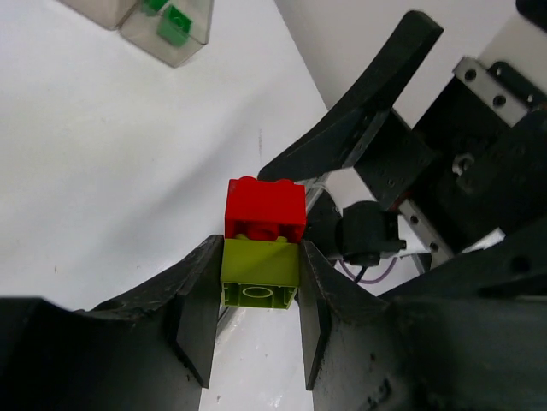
How much is the width of the red lego at x=265, y=210?

0.032 meters.

Tell me the distance between the yellow-green lego at x=261, y=271 and the red lego at x=265, y=210.

0.024 meters.

